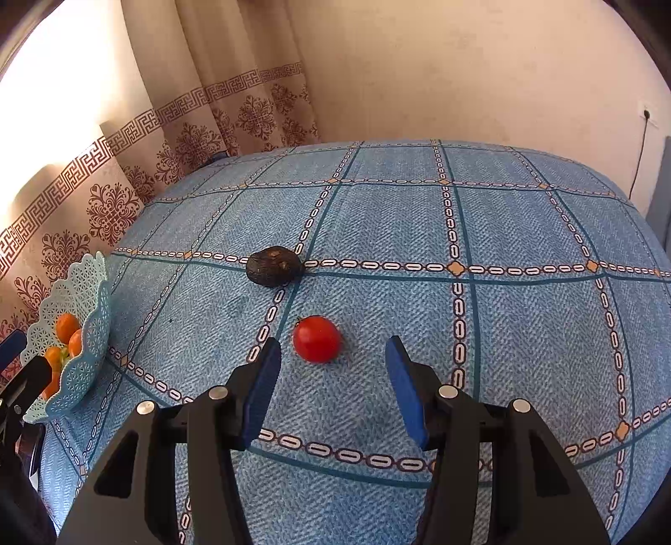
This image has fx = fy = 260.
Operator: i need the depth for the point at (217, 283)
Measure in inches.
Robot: 8.1 in.
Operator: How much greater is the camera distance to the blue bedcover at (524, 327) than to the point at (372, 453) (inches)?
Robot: 0.8 in.
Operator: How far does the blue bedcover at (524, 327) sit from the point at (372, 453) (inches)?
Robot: 4.5 in.
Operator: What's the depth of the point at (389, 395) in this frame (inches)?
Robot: 4.8 in.
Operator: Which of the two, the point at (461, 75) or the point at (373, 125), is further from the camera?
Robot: The point at (373, 125).
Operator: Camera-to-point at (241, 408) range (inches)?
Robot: 2.8 in.
